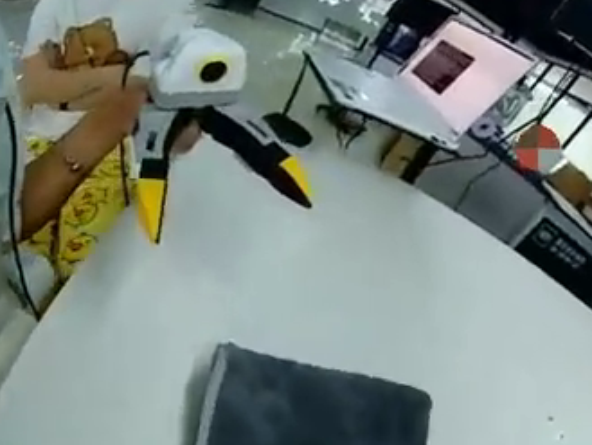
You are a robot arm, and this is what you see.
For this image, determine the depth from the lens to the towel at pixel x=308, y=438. 23 centimeters
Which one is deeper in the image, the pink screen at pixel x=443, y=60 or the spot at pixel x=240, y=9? the spot at pixel x=240, y=9
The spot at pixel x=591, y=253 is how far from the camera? 190 centimeters
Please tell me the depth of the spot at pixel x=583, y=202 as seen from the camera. 229 centimeters
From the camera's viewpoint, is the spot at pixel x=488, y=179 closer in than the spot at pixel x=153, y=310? no
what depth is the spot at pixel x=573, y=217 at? 184 centimeters
